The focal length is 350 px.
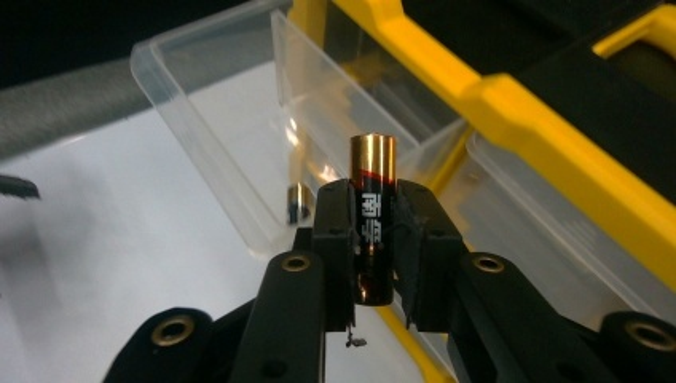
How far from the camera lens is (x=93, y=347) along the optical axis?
0.35m

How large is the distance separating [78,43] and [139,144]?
3.038ft

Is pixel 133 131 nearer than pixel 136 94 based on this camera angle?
Yes

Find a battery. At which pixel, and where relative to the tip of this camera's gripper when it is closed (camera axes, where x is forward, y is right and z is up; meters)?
(372, 209), offset (-0.016, 0.001, 0.001)

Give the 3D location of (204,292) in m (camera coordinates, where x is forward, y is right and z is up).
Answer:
(0.387, -0.148, -0.114)

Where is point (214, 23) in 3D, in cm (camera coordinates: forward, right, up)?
(17.4, -6.2, 8.5)

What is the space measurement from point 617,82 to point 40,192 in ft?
1.85

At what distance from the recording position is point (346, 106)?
181 millimetres

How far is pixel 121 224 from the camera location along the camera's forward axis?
16.43 inches

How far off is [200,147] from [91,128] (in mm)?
1347

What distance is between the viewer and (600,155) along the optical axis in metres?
0.12

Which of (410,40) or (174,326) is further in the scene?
(410,40)

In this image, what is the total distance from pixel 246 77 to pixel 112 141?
1.181ft

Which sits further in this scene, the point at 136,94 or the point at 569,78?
the point at 136,94

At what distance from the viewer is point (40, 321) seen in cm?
35.7

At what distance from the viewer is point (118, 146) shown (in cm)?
47.0

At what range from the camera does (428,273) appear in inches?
2.97

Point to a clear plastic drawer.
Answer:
(216, 120)

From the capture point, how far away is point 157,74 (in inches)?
6.02
